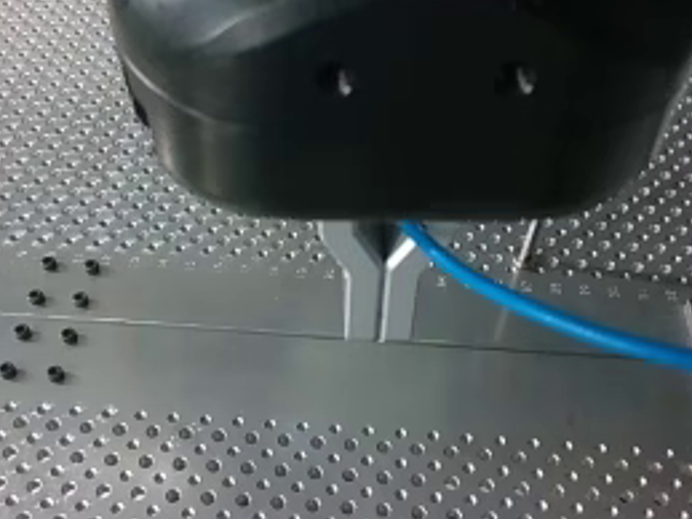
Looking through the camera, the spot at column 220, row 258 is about 0.581 m away.
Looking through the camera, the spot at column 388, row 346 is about 0.535 m away.
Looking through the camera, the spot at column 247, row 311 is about 0.548 m away.
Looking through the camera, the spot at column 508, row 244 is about 0.602 m away.
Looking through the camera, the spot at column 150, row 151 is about 0.655 m away.
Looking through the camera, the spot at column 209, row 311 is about 0.547 m away.
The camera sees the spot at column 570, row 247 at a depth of 0.603 m.
